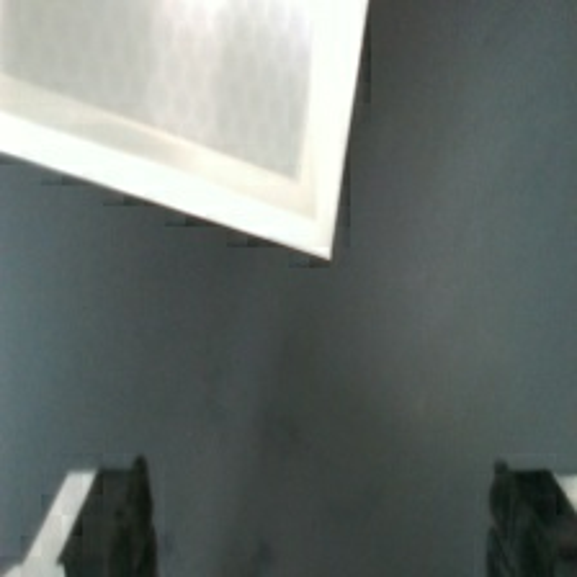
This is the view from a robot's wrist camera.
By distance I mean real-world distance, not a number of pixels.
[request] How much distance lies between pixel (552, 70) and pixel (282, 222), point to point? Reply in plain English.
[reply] Around 113 millimetres.
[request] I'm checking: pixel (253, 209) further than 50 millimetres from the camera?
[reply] Yes
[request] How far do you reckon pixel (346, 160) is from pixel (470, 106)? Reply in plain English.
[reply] That's roughly 46 millimetres.
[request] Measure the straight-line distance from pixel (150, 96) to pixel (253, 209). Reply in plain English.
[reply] Just about 53 millimetres.
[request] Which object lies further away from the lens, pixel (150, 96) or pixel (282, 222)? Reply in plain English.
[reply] Pixel (150, 96) lies farther out.
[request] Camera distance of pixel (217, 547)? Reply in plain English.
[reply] About 164 millimetres from the camera.
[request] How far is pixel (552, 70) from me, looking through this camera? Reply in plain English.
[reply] Roughly 148 millimetres from the viewpoint.
